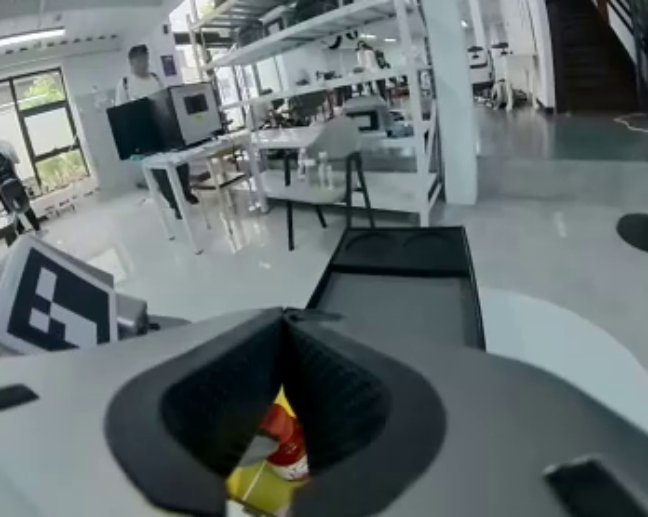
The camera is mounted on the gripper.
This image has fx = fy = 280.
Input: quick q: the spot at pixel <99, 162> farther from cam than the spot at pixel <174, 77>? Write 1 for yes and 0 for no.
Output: 0
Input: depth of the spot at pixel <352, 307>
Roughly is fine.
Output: roughly 0.4 meters
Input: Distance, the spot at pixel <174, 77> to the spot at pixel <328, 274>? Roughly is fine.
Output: roughly 6.2 meters
